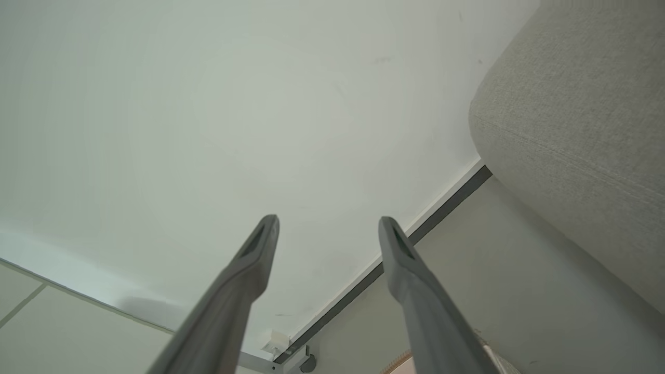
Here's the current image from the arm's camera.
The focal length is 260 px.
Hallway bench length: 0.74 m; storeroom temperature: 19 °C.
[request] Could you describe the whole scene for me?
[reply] The camera looks past two grey gripper fingers at a large, plain, pale surface that fills much of the view. A rounded object covered in greyish fabric sits at the upper right, and a dark strip runs diagonally along the edge of the pale surface. Light panels with a thin dividing line show at the lower left.
[request] distance from camera to the spot at (151, 170)?
[reply] 0.681m.
[request] The spot at (165, 68) vs the point at (582, 114), which is nearer the lens?
[reply] The point at (582, 114).
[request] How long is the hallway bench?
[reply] 0.74 m
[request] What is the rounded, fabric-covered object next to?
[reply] It is next to a plain, pale wall-like surface.
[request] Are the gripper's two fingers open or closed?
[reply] Open, with a gap between them
